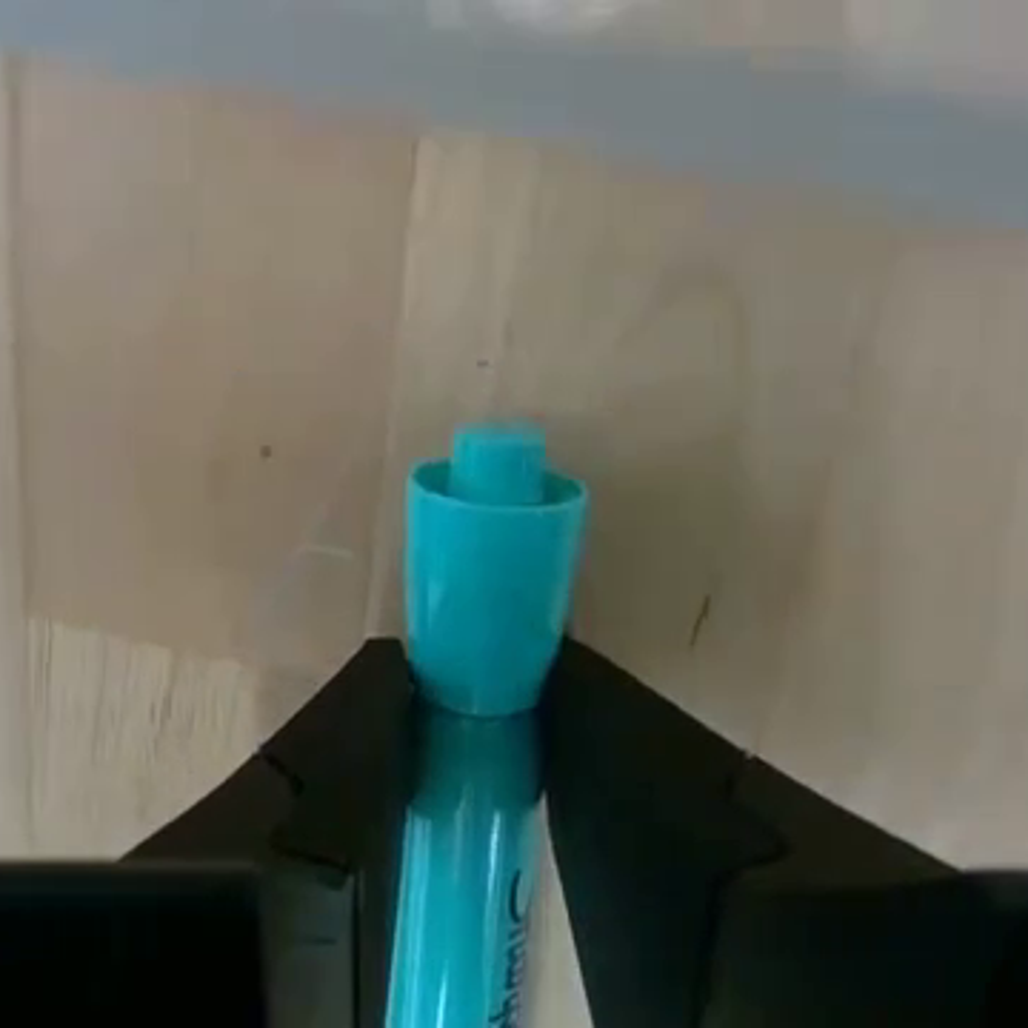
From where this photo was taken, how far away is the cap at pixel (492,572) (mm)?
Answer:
~82 mm
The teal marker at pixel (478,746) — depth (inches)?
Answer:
~3.4 in
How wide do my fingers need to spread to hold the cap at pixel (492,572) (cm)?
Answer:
~1.6 cm
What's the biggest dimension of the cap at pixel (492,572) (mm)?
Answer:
~27 mm
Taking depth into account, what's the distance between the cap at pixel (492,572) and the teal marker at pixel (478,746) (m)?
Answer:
~0.017 m
